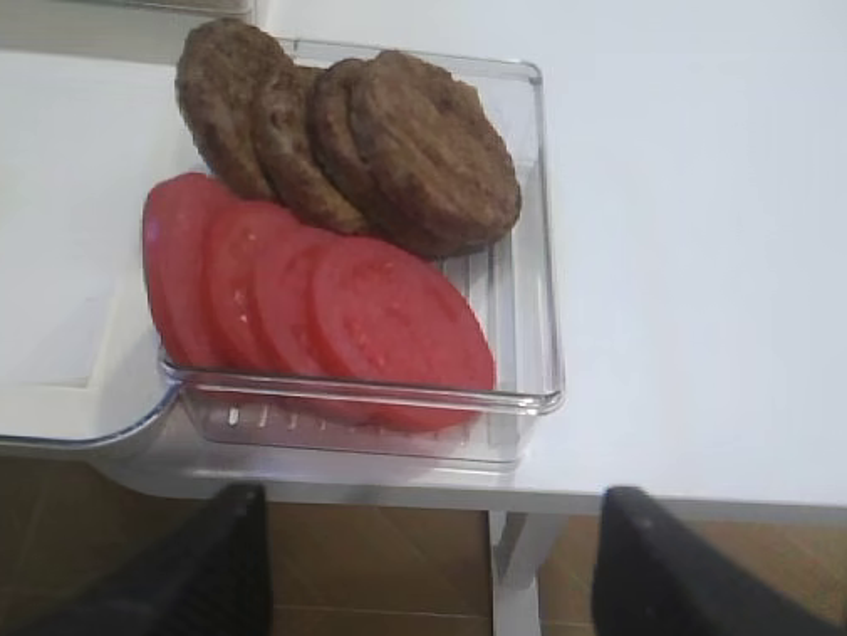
Operator: Along the gripper's pointing direction, would the slice at (183, 205) lie beyond a 40 cm advance? Write 1 for yes and 0 for no.
Robot: 0
Operator: Left or right: where is the slice at (183, 205) relative to the jaws? Tell me briefly.
Robot: Left, as far as I can tell.
